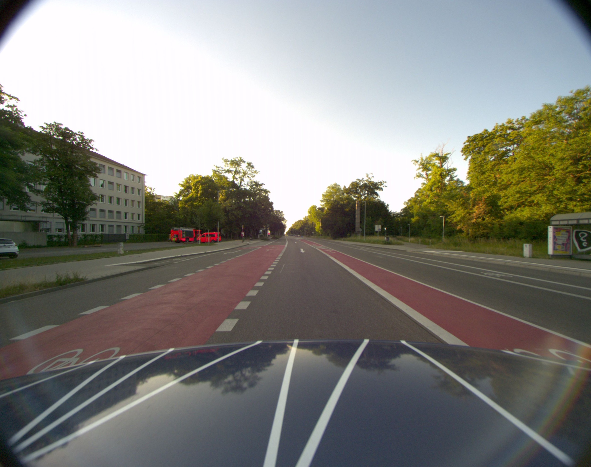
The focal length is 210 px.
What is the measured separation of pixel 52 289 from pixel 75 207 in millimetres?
32317

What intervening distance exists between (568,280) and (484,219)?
27121 mm

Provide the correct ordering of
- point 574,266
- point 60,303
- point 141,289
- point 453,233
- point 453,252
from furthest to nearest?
point 453,233
point 453,252
point 574,266
point 141,289
point 60,303

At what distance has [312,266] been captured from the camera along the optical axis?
10.6 meters

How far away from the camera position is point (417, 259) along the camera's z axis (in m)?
14.5

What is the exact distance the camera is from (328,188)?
249 feet

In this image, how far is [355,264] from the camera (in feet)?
37.1

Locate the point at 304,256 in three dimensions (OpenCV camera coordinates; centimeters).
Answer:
(57, 154, 1547)

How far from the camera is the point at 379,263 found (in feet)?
40.1

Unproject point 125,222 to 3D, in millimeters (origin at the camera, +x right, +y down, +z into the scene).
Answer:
(-40935, -3055, 49526)

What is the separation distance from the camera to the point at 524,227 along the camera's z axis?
21375 mm

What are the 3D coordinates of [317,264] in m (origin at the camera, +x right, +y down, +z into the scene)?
(1.13, 1.57, 11.22)

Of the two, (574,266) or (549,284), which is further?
(574,266)

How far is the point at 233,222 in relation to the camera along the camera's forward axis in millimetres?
51342

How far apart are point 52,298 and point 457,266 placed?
16.7 metres

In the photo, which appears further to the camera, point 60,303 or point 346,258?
point 346,258

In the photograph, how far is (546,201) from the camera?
943 inches

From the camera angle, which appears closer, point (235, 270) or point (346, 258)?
point (235, 270)

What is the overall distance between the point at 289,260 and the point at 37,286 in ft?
34.0

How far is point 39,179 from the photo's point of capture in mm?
20990

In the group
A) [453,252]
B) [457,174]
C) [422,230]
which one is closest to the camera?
[453,252]

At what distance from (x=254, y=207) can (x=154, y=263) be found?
41.1 metres

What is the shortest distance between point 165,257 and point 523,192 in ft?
121
